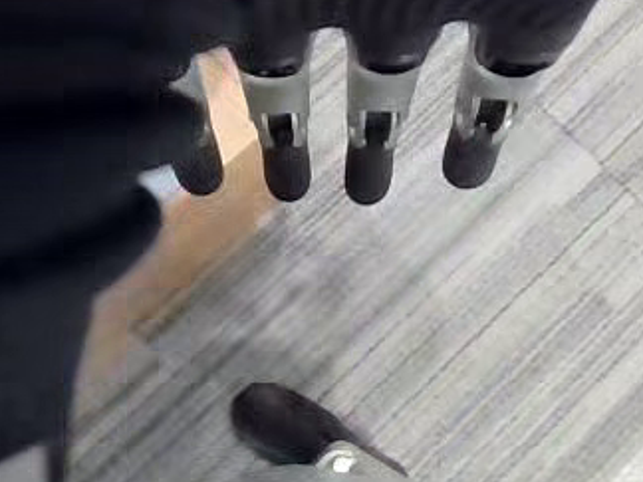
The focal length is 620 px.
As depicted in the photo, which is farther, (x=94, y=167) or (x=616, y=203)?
(x=616, y=203)

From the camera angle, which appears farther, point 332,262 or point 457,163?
point 332,262

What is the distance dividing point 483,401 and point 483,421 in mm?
19

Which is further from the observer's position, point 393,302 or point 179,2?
point 393,302

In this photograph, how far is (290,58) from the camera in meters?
0.127

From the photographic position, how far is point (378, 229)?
2.122 feet

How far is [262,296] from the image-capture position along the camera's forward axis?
631 millimetres

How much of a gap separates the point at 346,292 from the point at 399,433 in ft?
0.479

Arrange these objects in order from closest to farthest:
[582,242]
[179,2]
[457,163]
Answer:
[179,2] → [457,163] → [582,242]

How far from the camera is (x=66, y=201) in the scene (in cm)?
5.9

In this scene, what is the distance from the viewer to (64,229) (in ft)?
0.200

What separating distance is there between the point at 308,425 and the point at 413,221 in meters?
0.231

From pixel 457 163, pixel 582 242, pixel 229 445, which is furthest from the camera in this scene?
pixel 582 242

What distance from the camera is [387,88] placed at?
15.6 cm

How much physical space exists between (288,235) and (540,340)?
271mm

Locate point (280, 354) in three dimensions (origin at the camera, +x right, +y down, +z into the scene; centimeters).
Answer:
(-4.1, 11.3, 62.0)

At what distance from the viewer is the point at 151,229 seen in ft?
0.243

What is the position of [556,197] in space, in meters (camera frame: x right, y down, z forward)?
(0.240, -0.044, 0.657)

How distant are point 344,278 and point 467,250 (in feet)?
0.421

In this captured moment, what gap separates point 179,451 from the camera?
598mm

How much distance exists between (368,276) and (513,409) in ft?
0.620

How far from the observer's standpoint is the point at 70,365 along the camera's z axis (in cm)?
7.9

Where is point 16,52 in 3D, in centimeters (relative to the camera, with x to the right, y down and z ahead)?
(-2.5, -1.5, 5.1)
